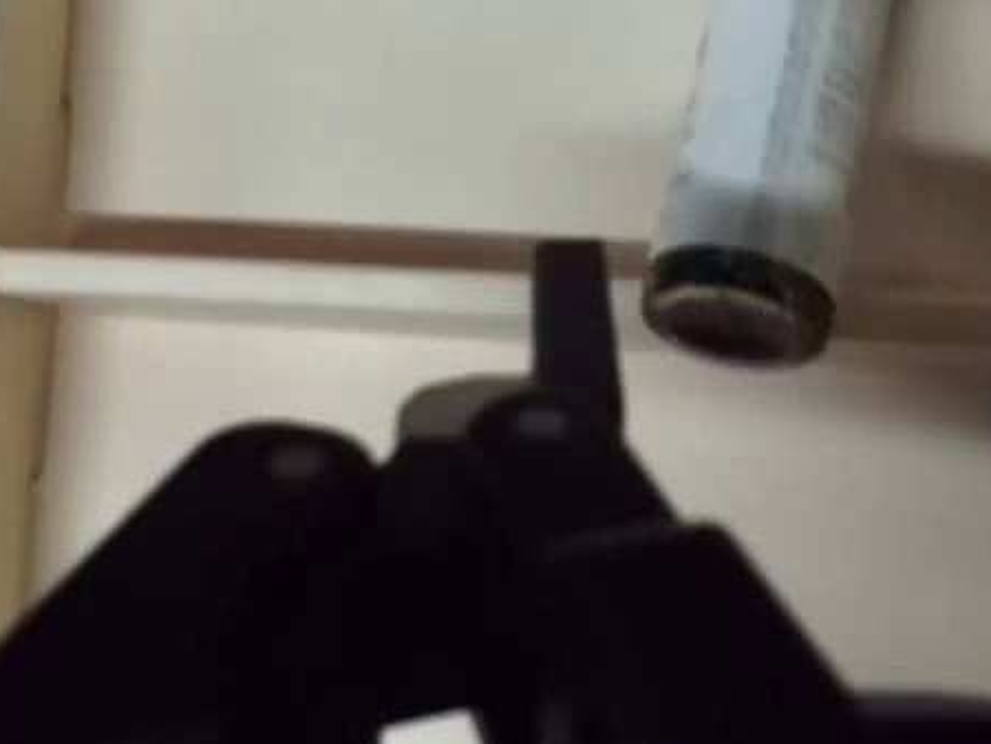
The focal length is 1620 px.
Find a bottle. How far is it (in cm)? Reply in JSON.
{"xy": [789, 60], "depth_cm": 21.7}
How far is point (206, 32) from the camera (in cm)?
25.9
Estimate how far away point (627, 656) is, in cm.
9.1
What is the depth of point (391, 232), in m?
0.252
